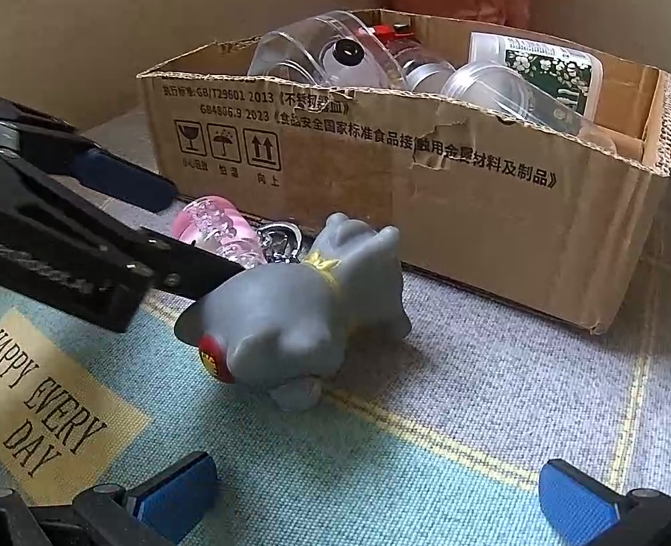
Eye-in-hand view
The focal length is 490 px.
**How far away from the viewer does pixel <86, 444> sit? (in metres) Format: JSON**
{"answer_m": 0.157}

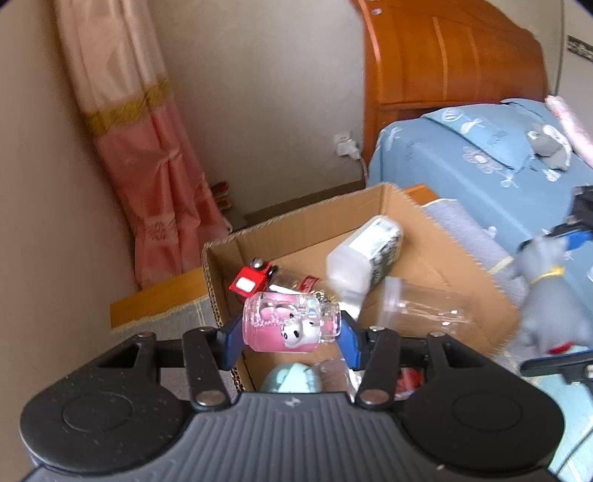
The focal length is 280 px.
**How far away from the viewer does pixel <510, 277> sit? (in metres) Format: JSON**
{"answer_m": 0.308}

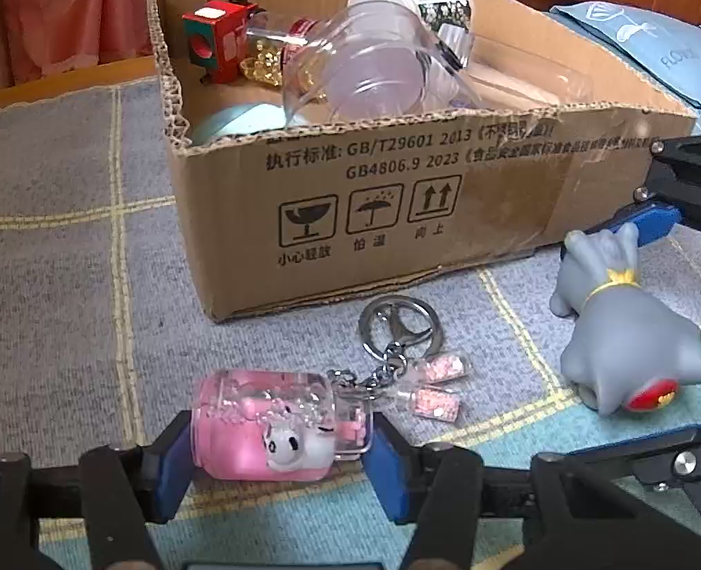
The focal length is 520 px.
**How far away from the viewer does pixel <36, 330> sit? (in metres) Format: JSON**
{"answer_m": 0.174}

